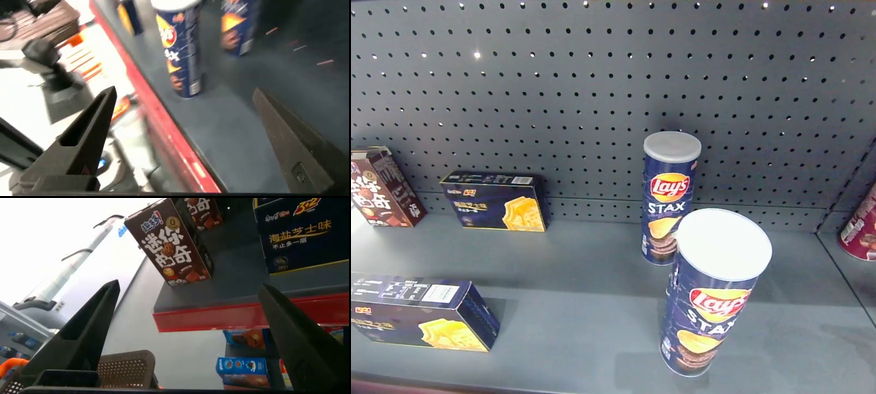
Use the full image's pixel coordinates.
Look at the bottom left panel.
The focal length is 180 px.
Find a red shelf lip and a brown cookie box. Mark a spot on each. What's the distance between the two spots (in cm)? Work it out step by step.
Red shelf lip: at (218, 315), depth ≈ 27.4 cm
Brown cookie box: at (169, 244), depth ≈ 27.7 cm
Offset across the image ≈ 13.3 cm
Depth offset = 27.7 − 27.4 = 0.3 cm
Straight-line distance = √(offset across the image² + depth offset²) = √(13.3² + 0.3²) = 13.3 cm
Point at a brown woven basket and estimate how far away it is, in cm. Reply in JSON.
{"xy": [123, 369], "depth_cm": 38.8}
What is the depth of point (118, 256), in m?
2.27
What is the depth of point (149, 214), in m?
0.25
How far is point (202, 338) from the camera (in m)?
1.26
